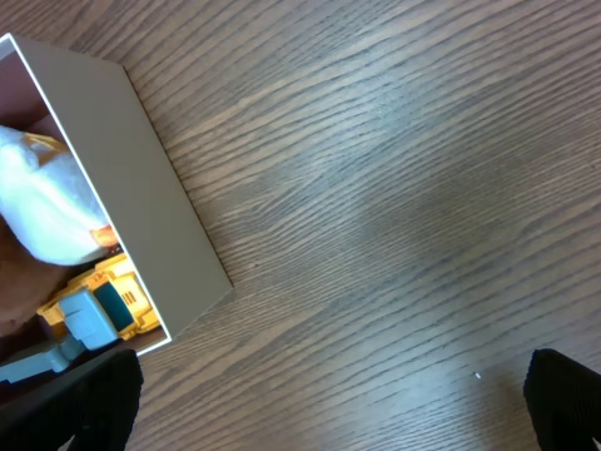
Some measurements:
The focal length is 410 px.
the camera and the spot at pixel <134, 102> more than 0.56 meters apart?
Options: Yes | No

No

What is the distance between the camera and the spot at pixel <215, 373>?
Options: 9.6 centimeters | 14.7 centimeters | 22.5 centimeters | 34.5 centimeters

34.5 centimeters

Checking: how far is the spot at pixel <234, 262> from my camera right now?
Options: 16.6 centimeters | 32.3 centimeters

32.3 centimeters

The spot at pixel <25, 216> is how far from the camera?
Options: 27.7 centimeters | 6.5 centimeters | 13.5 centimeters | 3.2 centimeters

27.7 centimeters

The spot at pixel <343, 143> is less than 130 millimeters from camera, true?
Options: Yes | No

No

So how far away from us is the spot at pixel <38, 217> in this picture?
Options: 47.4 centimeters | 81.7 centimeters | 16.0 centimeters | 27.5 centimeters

27.5 centimeters

